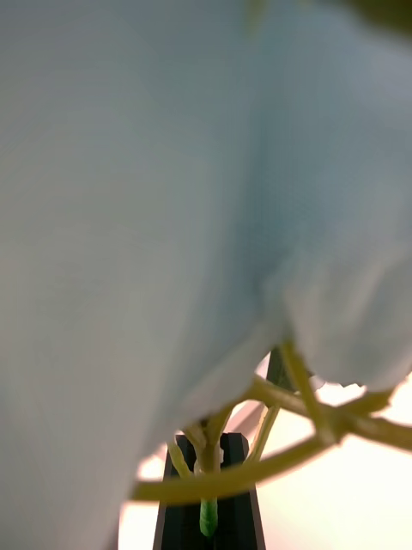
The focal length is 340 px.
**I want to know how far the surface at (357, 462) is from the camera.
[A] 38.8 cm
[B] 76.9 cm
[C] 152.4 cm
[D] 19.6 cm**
[A]

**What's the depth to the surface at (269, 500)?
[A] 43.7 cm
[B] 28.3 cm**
[A]

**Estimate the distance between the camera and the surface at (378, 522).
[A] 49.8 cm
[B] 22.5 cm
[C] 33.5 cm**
[C]

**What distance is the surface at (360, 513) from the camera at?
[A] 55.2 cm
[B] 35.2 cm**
[B]

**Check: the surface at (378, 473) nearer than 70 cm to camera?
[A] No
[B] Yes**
[B]

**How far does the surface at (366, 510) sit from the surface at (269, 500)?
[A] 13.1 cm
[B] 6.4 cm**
[A]

